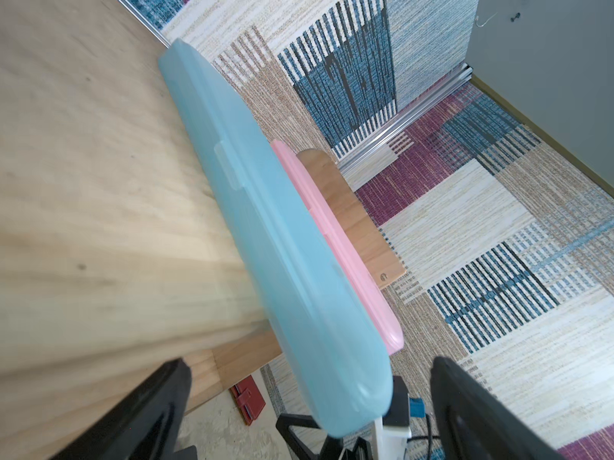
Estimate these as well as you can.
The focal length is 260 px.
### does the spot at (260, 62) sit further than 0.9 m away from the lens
nope

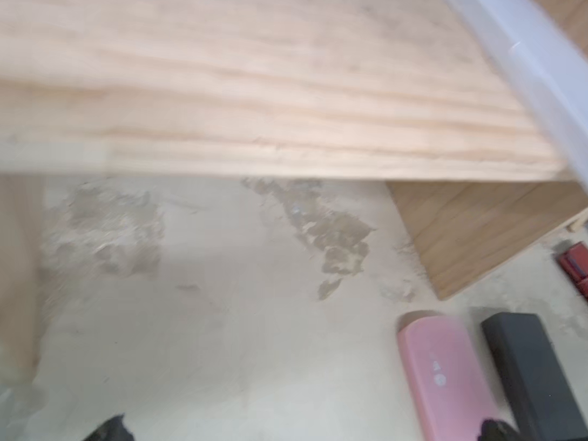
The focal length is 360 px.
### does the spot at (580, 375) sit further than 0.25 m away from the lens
yep

